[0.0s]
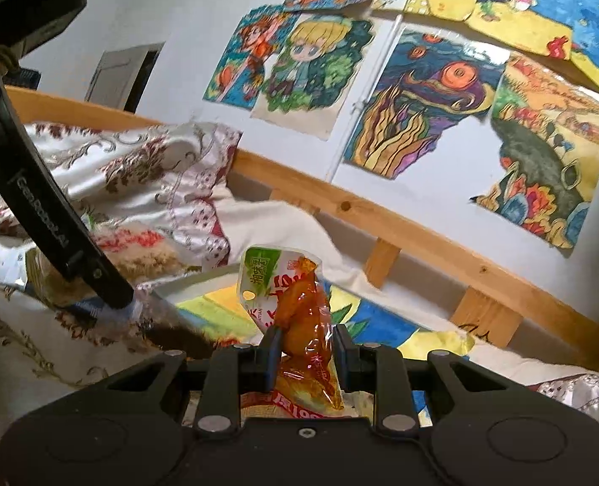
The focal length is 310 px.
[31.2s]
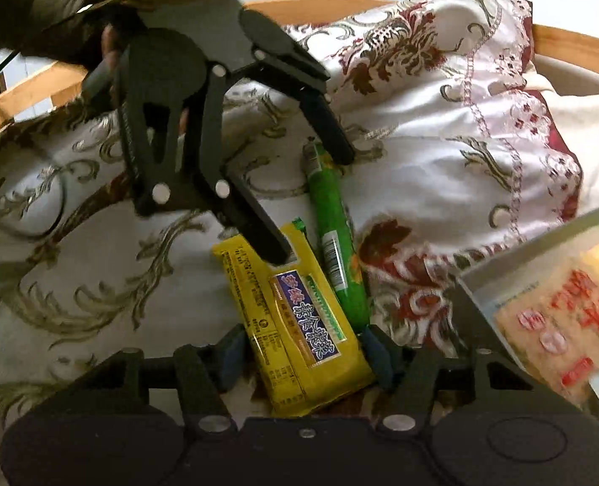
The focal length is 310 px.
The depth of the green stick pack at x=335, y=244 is 17.8 cm.
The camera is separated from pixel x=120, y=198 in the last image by 20.9 cm.
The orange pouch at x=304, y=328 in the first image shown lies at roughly 13.9 cm from the camera.
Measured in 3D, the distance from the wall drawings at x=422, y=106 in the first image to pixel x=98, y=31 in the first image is 224.0 cm.
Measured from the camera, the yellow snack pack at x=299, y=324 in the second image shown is 13.2 cm away.
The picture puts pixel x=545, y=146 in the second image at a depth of 20.7 cm.
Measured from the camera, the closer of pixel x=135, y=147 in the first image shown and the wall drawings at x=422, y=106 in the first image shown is pixel x=135, y=147 in the first image shown.
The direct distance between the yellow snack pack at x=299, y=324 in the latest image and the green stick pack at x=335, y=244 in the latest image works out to 6.1 cm.
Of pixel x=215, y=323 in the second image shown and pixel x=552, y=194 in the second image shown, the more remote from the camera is pixel x=552, y=194 in the second image shown.
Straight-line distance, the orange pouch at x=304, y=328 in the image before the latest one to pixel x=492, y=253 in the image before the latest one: 53.3 cm.
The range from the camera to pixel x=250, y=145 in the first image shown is 82.2 cm.
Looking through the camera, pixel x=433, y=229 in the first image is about 58.8 cm away.
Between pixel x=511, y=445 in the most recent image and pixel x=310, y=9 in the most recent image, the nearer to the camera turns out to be pixel x=511, y=445 in the most recent image.
